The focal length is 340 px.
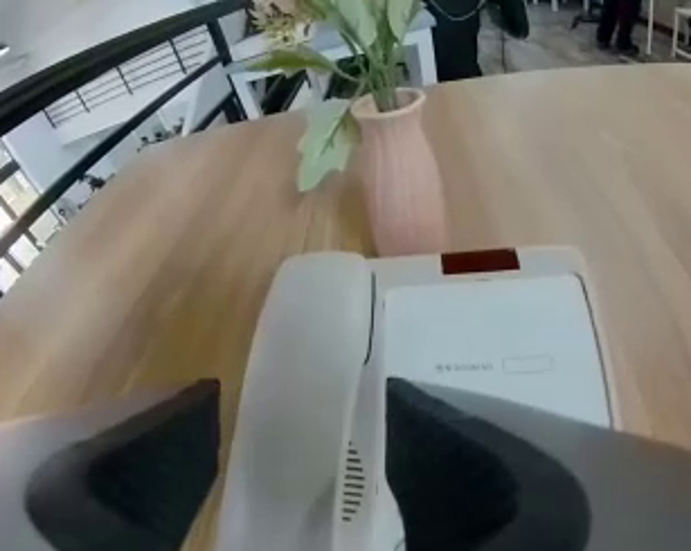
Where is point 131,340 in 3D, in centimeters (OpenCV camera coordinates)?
(-19.7, 6.7, 28.2)

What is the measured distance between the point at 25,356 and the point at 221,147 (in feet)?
1.46

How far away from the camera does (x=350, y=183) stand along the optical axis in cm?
37.5

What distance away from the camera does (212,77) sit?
3.13 meters

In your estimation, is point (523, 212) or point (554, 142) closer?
point (523, 212)

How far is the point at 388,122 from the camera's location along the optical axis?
0.610 feet

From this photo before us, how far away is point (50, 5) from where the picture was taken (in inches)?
139.46

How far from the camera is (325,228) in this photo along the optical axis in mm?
330

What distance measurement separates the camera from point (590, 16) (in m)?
2.66

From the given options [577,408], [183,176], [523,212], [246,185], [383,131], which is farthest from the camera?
[183,176]

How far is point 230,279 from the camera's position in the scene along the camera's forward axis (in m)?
0.31

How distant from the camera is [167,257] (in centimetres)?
35.8

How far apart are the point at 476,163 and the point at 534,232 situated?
11.9 centimetres

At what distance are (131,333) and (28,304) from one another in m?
0.24

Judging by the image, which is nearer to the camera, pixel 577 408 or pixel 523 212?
pixel 577 408

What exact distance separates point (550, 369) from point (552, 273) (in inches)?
1.86

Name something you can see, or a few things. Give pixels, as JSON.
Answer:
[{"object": "white telephone handset", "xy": [309, 414]}]

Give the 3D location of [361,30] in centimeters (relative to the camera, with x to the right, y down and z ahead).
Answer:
(1.3, -14.7, 17.4)
